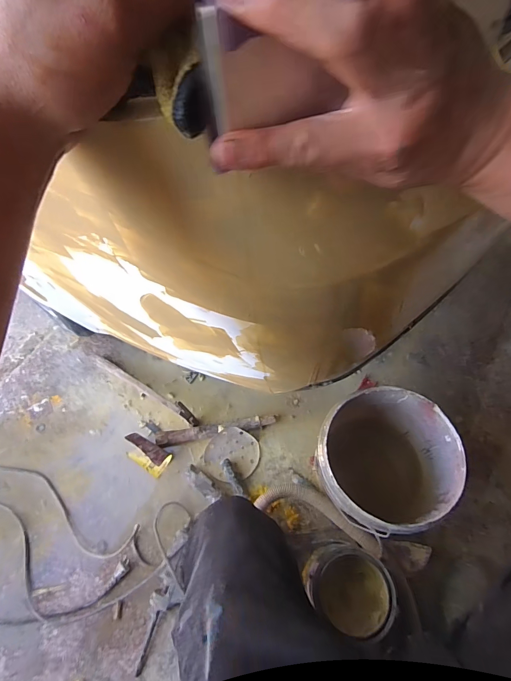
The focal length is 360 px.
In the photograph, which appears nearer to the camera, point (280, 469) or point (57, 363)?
point (280, 469)

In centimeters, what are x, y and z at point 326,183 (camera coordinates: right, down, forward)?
(5.1, -11.3, 25.7)

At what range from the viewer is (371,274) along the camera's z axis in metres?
0.311

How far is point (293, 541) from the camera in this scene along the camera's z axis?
823 millimetres

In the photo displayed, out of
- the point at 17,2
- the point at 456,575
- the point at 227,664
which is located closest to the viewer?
the point at 17,2

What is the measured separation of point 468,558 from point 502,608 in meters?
0.376

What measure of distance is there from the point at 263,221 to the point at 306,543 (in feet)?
2.576

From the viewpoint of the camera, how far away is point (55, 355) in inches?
42.79

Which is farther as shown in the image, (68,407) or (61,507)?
(68,407)

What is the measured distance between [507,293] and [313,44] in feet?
3.809

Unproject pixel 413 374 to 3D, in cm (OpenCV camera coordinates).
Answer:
(44.6, 9.6, 100.8)

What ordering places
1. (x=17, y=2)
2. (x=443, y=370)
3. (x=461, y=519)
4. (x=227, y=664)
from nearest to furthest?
(x=17, y=2), (x=227, y=664), (x=461, y=519), (x=443, y=370)

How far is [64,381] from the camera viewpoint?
41.31 inches

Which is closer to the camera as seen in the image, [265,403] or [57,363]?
[265,403]

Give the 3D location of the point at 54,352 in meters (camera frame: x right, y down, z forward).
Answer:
(-0.619, 0.036, 1.095)

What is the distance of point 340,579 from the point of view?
2.502ft

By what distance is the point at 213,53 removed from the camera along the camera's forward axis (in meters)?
0.173

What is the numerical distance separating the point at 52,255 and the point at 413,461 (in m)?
0.903

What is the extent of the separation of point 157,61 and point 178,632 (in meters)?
0.680

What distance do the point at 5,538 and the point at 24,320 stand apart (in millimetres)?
663

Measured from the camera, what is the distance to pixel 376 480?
0.946 meters

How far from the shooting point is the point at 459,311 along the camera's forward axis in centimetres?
109.4

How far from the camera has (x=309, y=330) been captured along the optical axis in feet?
1.144
